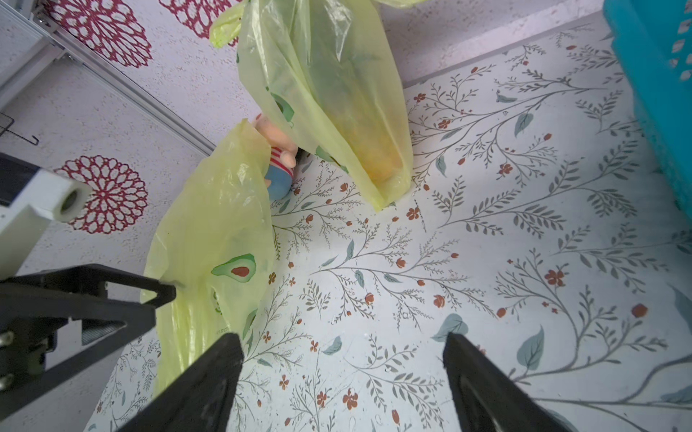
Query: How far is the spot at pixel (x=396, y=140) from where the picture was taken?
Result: approx. 11 in
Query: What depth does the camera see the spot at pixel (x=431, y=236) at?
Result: approx. 11 in
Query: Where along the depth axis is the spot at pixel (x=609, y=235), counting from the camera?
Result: approx. 8 in
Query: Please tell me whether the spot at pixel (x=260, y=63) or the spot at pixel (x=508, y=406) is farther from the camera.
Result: the spot at pixel (x=260, y=63)
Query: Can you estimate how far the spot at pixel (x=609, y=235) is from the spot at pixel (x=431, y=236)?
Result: approx. 6 in
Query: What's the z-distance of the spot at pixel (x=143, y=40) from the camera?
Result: approx. 20 in
